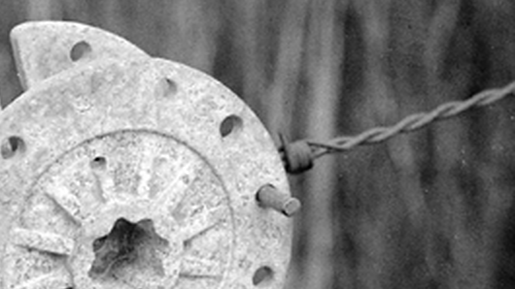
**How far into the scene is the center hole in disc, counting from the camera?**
Around 0.432 m

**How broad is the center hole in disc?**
Around 0.015 m

